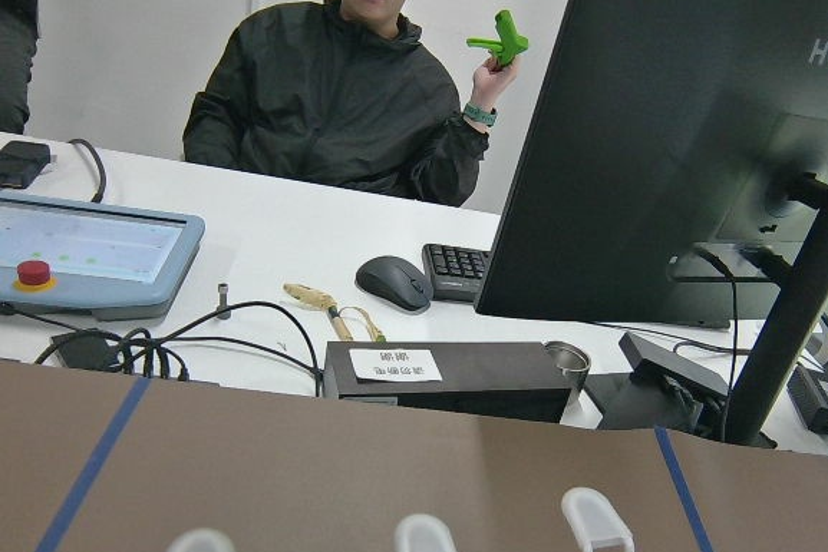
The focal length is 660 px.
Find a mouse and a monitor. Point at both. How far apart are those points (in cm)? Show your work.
Mouse: pixel (393, 278), depth ≈ 84.0 cm
Monitor: pixel (696, 92), depth ≈ 51.0 cm
Gap across the image ≈ 29.3 cm
Depth gap = 84.0 - 51.0 = 33.0 cm
Total distance = √(gap across the image² + depth gap²) = √(29.3² + 33.0²) = 44.1 cm
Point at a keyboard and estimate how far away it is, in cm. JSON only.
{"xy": [454, 270], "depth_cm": 91.2}
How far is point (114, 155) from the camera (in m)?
1.05
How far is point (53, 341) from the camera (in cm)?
62.5
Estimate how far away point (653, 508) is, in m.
0.47
